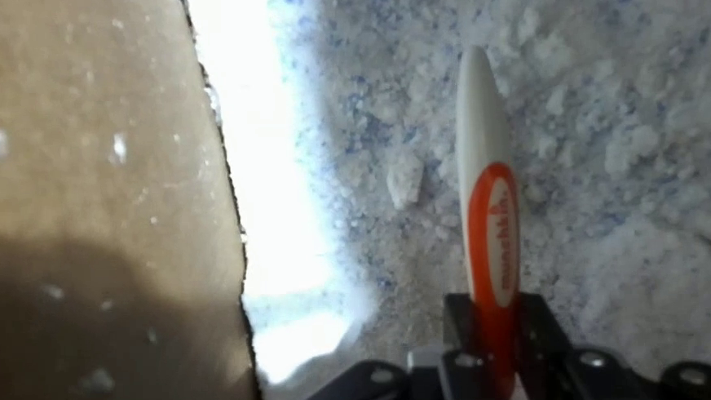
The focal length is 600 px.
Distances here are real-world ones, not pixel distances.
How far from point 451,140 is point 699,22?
0.243 ft

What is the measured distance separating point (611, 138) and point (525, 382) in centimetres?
8.3

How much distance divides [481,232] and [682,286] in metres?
0.07

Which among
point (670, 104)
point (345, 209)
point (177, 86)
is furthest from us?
point (345, 209)

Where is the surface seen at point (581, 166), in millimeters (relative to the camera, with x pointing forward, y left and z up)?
(183, -70, 10)

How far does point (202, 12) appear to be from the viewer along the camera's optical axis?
157 mm

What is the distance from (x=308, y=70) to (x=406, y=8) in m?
0.03

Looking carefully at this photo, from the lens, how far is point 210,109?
17.0 centimetres

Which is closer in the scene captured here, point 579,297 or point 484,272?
point 484,272

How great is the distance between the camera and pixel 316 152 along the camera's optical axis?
0.616ft

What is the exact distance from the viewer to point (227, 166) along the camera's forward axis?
0.595 feet

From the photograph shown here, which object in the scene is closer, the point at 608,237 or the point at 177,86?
the point at 177,86

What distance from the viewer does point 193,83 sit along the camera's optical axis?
156 millimetres

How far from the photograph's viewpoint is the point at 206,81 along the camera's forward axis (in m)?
0.17

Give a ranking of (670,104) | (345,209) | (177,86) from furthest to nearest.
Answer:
(345,209)
(670,104)
(177,86)

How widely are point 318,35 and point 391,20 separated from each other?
0.02 metres

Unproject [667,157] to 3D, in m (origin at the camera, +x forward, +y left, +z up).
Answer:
(0.173, -0.091, 0.012)

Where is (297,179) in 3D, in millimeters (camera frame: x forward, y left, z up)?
(189, 18, 7)

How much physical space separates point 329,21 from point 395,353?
0.325 feet

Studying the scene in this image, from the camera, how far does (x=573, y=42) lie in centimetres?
17.2

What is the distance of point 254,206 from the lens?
18.7cm

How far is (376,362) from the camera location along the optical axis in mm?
114

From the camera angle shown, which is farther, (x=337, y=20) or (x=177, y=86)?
(x=337, y=20)
